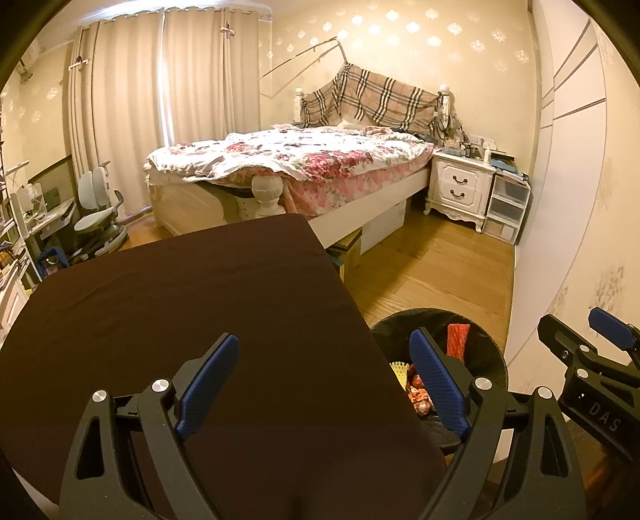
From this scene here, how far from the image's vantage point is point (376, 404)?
0.177 metres

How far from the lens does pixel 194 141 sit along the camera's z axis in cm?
230.1

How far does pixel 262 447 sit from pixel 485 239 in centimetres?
197.5

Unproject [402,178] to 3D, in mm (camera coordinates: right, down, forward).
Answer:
(498, -555, 1379)

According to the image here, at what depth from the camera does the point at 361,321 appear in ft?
0.832

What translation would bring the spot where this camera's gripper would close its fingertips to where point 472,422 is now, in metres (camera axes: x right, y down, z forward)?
(0.046, 0.012, -0.077)

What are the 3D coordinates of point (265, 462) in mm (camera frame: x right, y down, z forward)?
(-42, 145, 138)

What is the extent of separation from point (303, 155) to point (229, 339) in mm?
849

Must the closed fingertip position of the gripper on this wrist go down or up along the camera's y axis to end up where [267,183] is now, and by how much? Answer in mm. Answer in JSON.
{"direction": "up", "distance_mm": 269}

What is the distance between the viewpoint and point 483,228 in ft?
5.407

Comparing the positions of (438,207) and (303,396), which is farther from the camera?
(438,207)

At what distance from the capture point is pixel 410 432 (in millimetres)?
153

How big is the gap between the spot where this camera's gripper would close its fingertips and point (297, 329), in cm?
12.4

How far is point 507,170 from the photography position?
134.9 cm

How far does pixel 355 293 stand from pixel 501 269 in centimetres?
101.4

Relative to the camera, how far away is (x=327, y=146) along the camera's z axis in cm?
102.1

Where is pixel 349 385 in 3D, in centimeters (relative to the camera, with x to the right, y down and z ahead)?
(2.4, 10.0, 19.3)

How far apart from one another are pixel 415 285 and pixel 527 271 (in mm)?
635

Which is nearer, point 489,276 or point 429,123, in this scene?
point 489,276

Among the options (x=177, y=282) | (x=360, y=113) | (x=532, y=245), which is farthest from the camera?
(x=360, y=113)

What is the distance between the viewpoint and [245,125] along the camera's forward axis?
2712 millimetres

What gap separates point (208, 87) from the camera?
2.077m

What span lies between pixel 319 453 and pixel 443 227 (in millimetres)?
1894

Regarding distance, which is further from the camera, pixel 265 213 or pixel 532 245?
pixel 532 245

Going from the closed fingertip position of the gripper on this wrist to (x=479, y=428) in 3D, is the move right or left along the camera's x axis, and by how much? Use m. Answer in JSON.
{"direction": "right", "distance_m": 0.045}

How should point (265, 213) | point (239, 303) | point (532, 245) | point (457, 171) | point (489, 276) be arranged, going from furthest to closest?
1. point (457, 171)
2. point (489, 276)
3. point (532, 245)
4. point (265, 213)
5. point (239, 303)

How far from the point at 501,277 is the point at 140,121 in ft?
11.319
